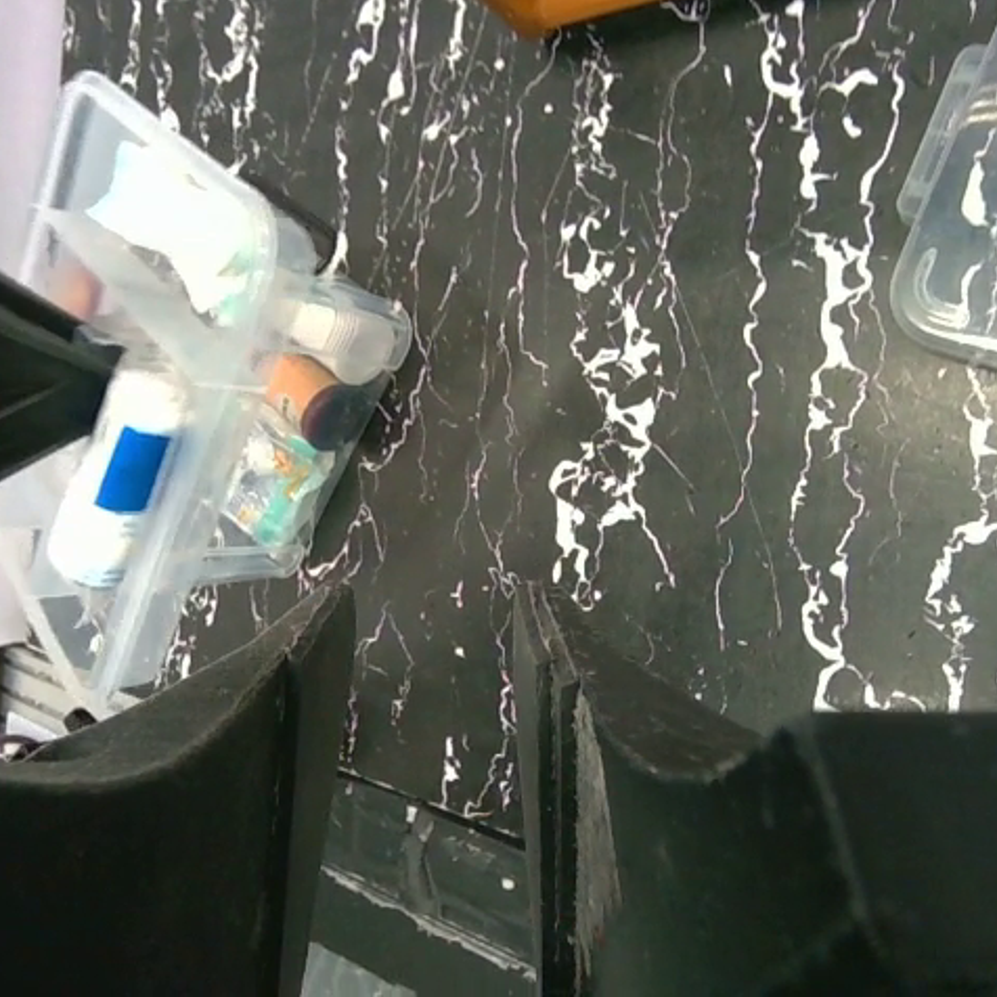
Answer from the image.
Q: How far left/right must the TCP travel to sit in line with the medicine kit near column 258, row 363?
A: left: 6.2 centimetres
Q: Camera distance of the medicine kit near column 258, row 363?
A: 27.4 centimetres
